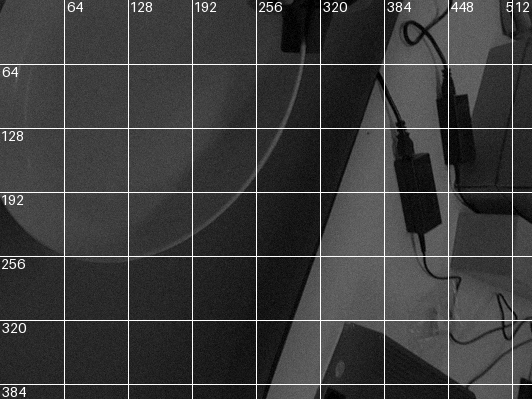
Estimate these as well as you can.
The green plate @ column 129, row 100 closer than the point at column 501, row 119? Yes
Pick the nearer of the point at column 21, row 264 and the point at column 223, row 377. the point at column 21, row 264
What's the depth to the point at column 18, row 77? 215 millimeters from the camera.
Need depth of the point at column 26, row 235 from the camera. 287 millimeters from the camera.
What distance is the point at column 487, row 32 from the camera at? Estimated at 668 millimeters.
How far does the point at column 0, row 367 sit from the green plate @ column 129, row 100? Estimated: 220 millimeters.
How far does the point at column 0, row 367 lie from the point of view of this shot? Its depth is about 282 millimeters.
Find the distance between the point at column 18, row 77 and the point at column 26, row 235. Around 123 millimeters.
